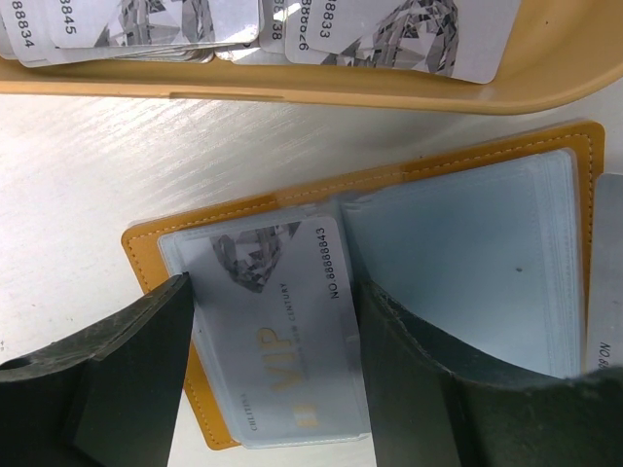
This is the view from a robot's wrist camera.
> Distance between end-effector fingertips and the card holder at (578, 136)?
10.7 centimetres.
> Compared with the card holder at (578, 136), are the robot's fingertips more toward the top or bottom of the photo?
Bottom.
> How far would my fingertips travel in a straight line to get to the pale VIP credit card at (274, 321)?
1.3 centimetres.
